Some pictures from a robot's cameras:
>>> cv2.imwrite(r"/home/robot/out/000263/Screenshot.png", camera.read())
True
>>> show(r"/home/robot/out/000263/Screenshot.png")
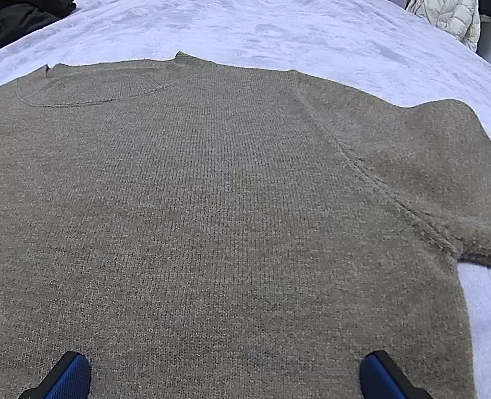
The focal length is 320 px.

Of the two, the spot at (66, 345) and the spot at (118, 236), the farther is the spot at (118, 236).
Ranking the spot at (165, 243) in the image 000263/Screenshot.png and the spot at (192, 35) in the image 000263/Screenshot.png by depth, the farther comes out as the spot at (192, 35) in the image 000263/Screenshot.png.
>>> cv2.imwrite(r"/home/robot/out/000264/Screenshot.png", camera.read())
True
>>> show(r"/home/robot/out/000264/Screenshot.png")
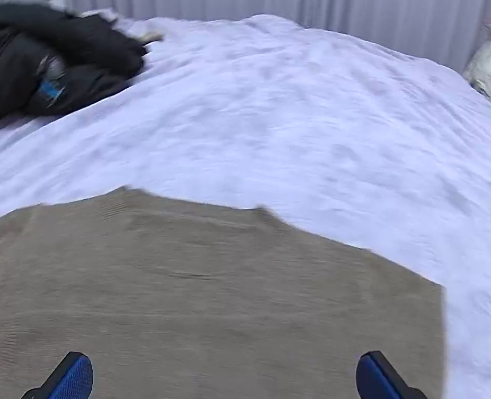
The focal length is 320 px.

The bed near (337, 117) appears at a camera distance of 49 centimeters.
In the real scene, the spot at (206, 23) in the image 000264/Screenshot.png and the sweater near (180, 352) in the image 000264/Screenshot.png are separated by 128 centimeters, point to point.
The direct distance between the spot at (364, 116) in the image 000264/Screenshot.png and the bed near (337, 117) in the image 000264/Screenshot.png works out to 6 centimeters.
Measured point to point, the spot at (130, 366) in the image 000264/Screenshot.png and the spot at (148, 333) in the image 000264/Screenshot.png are 3 centimeters apart.
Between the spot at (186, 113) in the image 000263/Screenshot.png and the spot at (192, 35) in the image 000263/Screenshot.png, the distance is 19 centimeters.
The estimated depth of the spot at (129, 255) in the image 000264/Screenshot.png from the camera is 25 centimeters.
